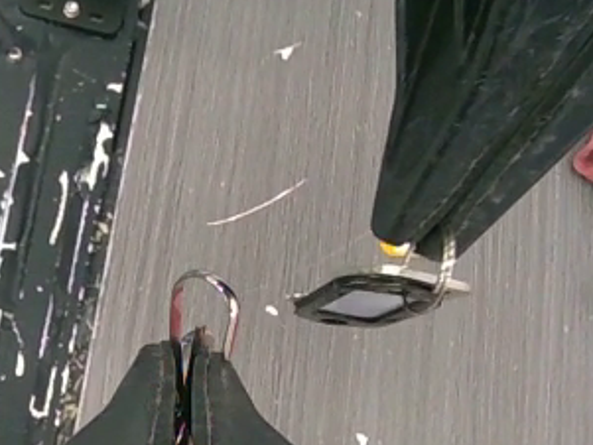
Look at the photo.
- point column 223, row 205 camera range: 21 in
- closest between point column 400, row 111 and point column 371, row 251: point column 400, row 111
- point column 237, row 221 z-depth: 21 in
